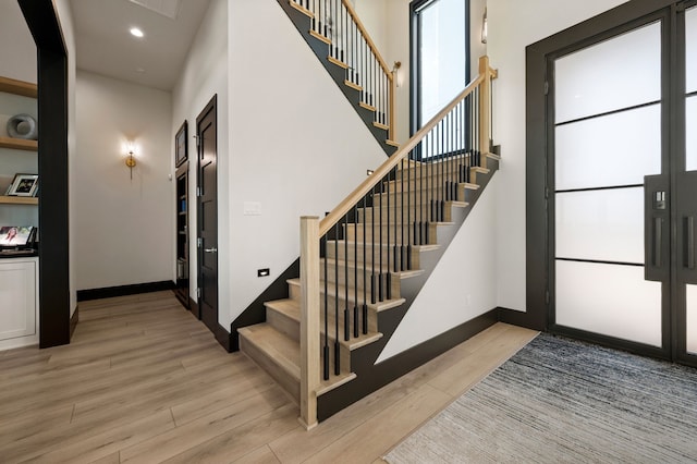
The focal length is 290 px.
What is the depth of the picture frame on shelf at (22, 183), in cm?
321.3
